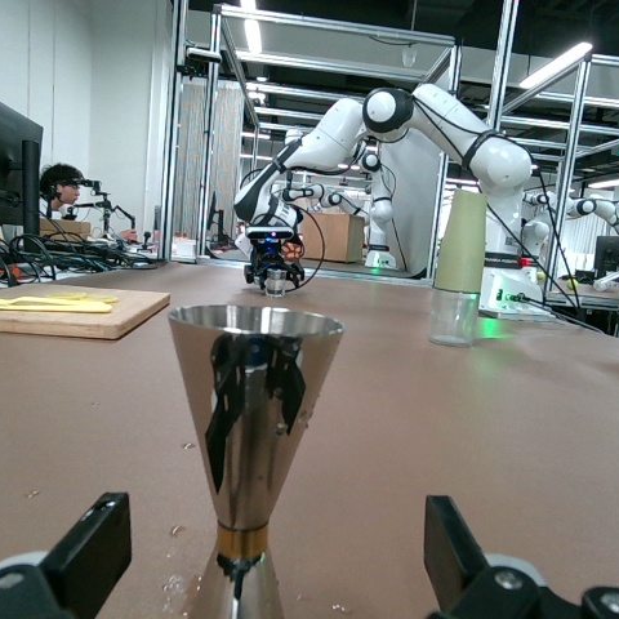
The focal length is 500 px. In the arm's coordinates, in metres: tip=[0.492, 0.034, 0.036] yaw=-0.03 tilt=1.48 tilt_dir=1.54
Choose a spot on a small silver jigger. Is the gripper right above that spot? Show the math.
Small silver jigger: pixel (253, 361)
Spot straight below the gripper: (275, 562)
Offset right in the image ~ -0.008 m
Offset up in the image ~ -0.025 m, after correcting for the viewing angle (in raw pixels, the point is above the landing spot)
Image right, in the arm's axes = (cos(yaw), sin(yaw)) = (cos(-0.03), sin(-0.03)) = (1.000, -0.030)
Image up, in the arm's axes = (-sin(yaw), cos(yaw)) = (0.030, 1.000)
Move = offset right * image right + offset up * image up = -0.008 * (1.000, -0.030) + (-0.025) * (0.030, 1.000) = (-0.009, -0.025) m
Goal = tip + move = (0.492, 0.034) + (-0.009, -0.025) = (0.483, 0.009) m
Distance to move = sqrt((-0.009)**2 + (-0.025)**2) = 0.027 m
Lined up (within 0.02 m)? 0.027 >= 0.02, so no
